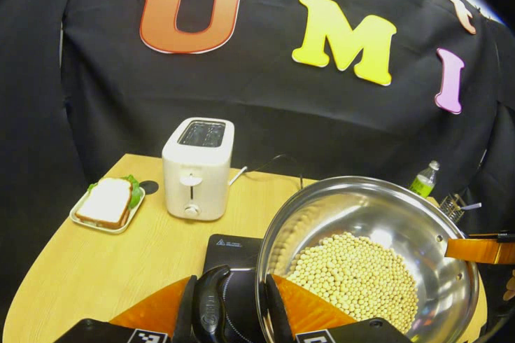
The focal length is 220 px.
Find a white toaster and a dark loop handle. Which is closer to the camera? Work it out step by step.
White toaster: pixel (201, 139), depth ≈ 42.0 cm
Dark loop handle: pixel (208, 307), depth ≈ 10.6 cm
Depths: 10.6 < 42.0
Closer to the camera: dark loop handle
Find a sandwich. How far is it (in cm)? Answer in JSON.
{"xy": [105, 208], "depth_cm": 36.7}
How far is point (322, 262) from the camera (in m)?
0.207
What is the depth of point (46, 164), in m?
0.499
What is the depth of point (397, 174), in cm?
66.2
